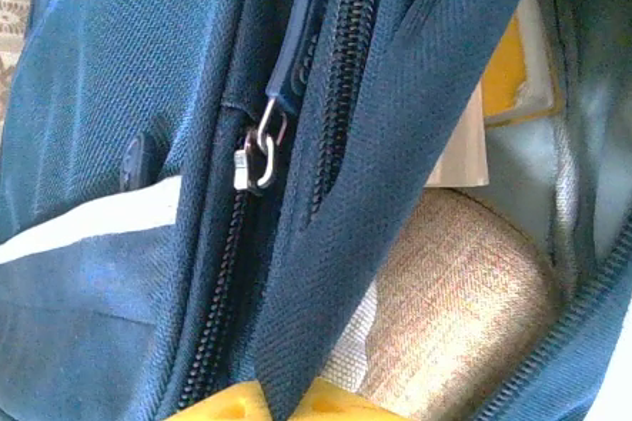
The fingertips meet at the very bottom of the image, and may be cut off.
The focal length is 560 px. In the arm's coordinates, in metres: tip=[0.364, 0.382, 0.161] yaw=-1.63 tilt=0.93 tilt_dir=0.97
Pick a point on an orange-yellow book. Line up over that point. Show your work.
Orange-yellow book: at (512, 67)
Spot straight below the gripper: (449, 342)
Gap right in the picture ≈ -0.005 m, ignoring height (the point only appears right of the landing spot because of the viewpoint)
Gap up in the picture ≈ 0.070 m
Picture right, in the arm's axes = (cos(yaw), sin(yaw)) = (cos(-1.63), sin(-1.63)) = (-0.059, -0.998)
Picture up, in the arm's axes = (-sin(yaw), cos(yaw)) = (0.998, -0.059)
Move = gap right × picture right + gap up × picture up = -0.005 × (-0.059, -0.998) + 0.070 × (0.998, -0.059) = (0.070, 0.001) m
Goal = tip + move = (0.364, 0.382) + (0.070, 0.001) = (0.434, 0.383) m
Length of the move = √(0.070² + 0.001²) = 0.070 m
Lined up already (within 0.02 m)? 0.070 ≥ 0.02, so no
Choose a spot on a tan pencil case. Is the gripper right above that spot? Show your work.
Tan pencil case: at (462, 297)
Spot straight below the gripper: (449, 342)
Gap right in the picture ≈ 0.001 m
Gap up in the picture ≈ 0.010 m
Picture right, in the arm's axes = (cos(yaw), sin(yaw)) = (cos(-1.63), sin(-1.63)) = (-0.059, -0.998)
Picture up, in the arm's axes = (-sin(yaw), cos(yaw)) = (0.998, -0.059)
Move = gap right × picture right + gap up × picture up = 0.001 × (-0.059, -0.998) + 0.010 × (0.998, -0.059) = (0.010, -0.002) m
Goal = tip + move = (0.364, 0.382) + (0.010, -0.002) = (0.374, 0.380) m
Length of the move = √(0.010² + (-0.002)²) = 0.010 m
Lined up (within 0.02 m)? 0.010 < 0.02, so yes
